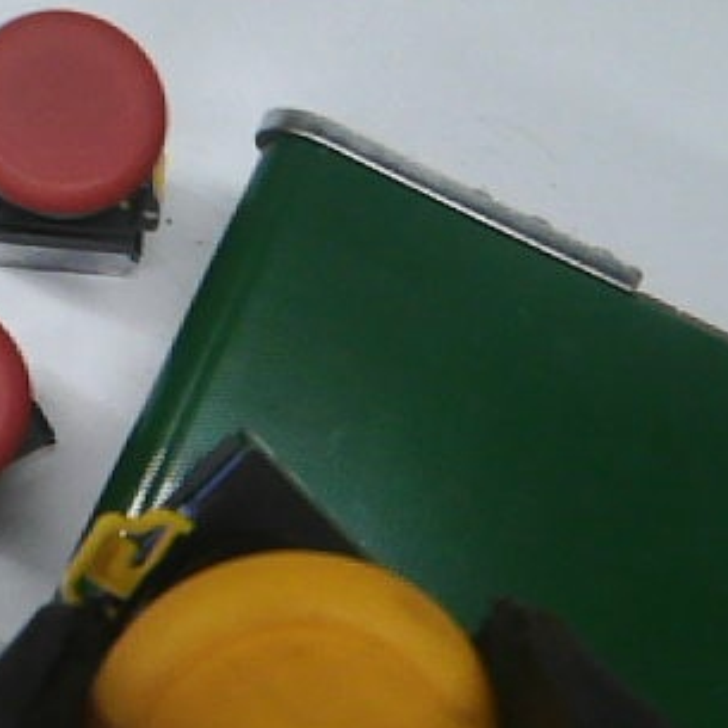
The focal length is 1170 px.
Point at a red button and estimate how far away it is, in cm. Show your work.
Pixel: (63, 101)
Endpoints: (62, 10), (62, 213)
Size in the image = 213 − 10 = 203 px
Physical size ≈ 3.8 cm
Depth = focal length × physical size / size in the image = 1170 × 3.8 / 203 = 21.9 cm
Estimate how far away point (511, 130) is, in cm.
30.9
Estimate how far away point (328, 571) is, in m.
0.12
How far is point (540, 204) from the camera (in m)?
0.31
